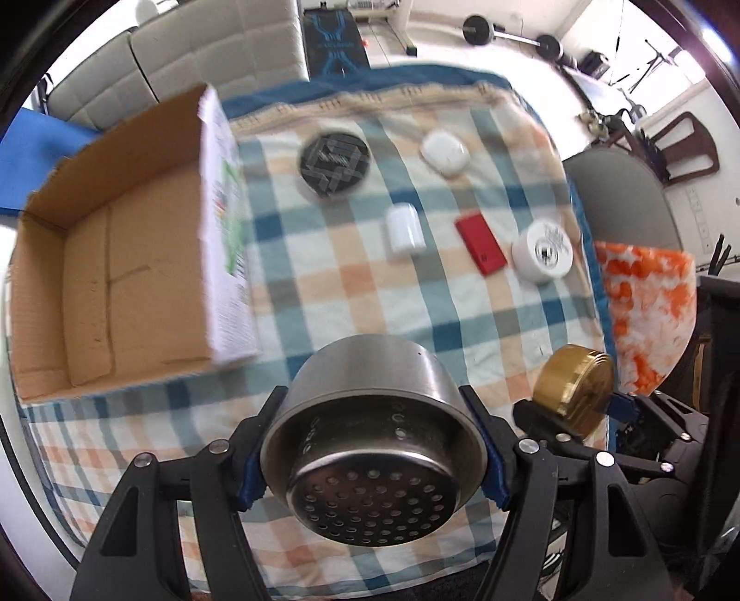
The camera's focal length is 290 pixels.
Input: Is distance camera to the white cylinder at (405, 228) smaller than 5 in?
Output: Nope
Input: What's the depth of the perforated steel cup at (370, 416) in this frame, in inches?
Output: Roughly 3.1 in
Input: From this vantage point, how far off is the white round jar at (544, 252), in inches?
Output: Roughly 10.6 in
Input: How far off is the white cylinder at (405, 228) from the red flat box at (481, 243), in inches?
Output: Roughly 3.5 in
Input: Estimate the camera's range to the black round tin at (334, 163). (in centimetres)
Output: Roughly 26.2 cm
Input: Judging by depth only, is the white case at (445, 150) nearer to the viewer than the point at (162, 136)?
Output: Nope
